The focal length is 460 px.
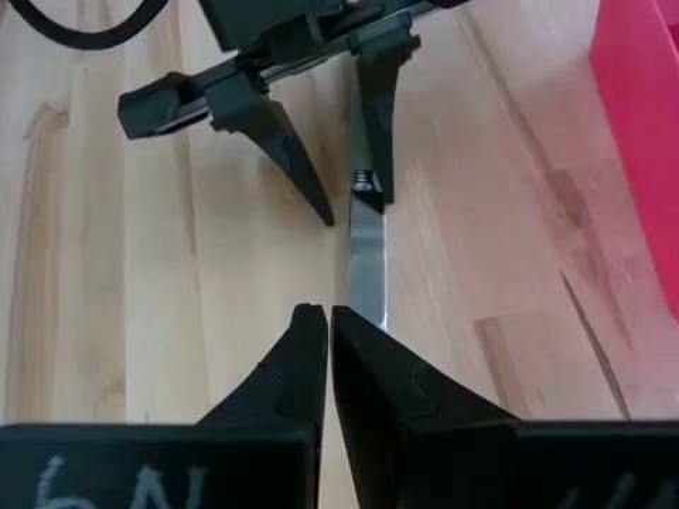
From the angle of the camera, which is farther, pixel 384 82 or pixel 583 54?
pixel 583 54

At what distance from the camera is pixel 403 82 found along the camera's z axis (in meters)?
0.275

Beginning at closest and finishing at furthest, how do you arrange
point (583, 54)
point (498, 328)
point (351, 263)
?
point (498, 328), point (351, 263), point (583, 54)

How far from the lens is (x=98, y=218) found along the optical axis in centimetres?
27.4

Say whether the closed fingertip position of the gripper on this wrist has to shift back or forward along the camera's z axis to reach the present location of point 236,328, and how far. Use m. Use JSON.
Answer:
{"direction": "forward", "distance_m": 0.123}

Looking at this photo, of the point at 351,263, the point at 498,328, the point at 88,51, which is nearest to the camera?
the point at 498,328

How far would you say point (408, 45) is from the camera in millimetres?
222

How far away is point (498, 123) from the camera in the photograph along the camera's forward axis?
0.254 meters

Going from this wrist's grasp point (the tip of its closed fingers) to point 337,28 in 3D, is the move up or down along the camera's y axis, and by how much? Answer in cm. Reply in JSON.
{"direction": "up", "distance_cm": 12.1}

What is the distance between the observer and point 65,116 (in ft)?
1.026

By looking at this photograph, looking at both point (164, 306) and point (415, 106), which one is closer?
point (164, 306)

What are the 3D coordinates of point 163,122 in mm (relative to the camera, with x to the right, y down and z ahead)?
(-88, -66, 222)

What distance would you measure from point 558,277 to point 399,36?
0.134 m

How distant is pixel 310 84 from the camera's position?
0.937 feet

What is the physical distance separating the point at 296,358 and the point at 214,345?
0.168 m

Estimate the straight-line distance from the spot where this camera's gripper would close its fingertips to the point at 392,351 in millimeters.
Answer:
29

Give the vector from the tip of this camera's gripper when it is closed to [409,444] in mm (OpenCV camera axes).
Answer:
(10, 7, -48)

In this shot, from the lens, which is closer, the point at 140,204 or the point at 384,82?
the point at 384,82

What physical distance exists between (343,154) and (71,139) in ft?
0.640

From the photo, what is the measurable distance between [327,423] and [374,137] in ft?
0.468

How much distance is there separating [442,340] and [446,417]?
15.9cm

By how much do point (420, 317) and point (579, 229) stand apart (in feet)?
0.277

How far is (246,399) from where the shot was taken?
0.205 ft

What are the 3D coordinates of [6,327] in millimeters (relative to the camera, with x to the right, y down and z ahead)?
(-199, 44, 255)

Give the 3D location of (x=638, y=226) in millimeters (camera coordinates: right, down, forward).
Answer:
(135, -13, 222)

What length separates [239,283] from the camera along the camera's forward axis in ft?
0.795

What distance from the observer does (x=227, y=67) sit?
0.219 m
